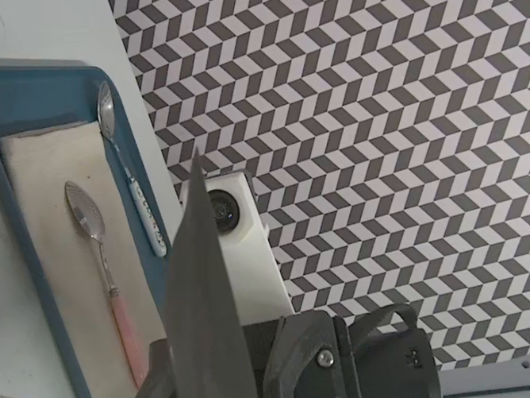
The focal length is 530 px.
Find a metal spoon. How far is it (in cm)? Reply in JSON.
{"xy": [104, 92], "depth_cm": 56.8}
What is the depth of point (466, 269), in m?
0.71
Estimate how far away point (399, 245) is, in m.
0.72
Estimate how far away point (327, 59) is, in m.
0.67
